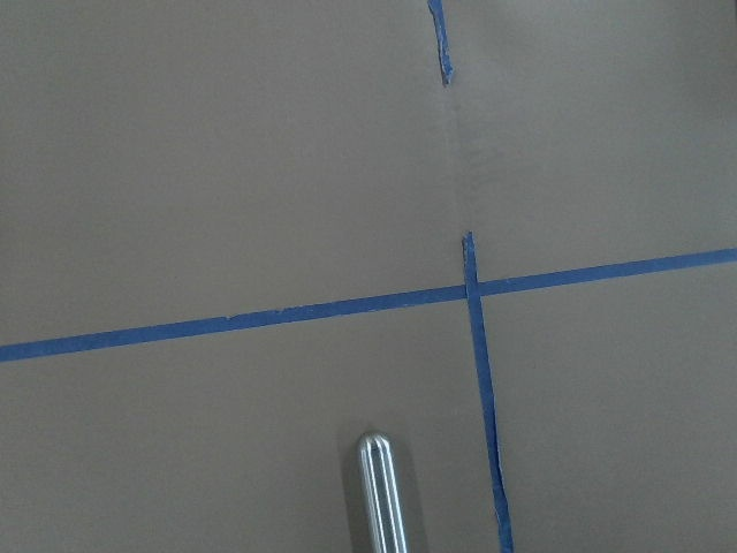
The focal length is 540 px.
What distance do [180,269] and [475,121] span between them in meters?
0.226

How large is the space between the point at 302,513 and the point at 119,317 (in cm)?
17.2

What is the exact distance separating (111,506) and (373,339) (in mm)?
194

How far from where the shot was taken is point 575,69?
39.4 cm

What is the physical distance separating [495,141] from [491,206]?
47 millimetres

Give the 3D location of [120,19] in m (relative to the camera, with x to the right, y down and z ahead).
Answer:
(-0.162, -0.169, 0.347)

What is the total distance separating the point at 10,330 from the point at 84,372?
0.167 ft

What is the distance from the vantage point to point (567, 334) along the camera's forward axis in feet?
1.255

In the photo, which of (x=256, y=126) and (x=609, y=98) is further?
(x=609, y=98)

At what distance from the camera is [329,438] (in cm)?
35.4

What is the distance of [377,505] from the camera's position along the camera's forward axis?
1.134ft

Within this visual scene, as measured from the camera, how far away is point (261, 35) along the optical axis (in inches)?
14.18

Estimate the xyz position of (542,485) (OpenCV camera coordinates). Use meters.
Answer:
(0.122, 0.144, 0.375)

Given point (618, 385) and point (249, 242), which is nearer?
point (249, 242)

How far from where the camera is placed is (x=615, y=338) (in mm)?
388

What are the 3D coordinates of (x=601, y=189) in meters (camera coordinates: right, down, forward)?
(0.170, -0.066, 0.392)

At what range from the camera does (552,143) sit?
15.27 inches

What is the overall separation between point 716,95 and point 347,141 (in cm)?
29.1

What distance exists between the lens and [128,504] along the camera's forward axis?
1.095ft

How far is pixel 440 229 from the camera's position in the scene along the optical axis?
37.2 cm

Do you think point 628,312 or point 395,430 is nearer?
point 395,430
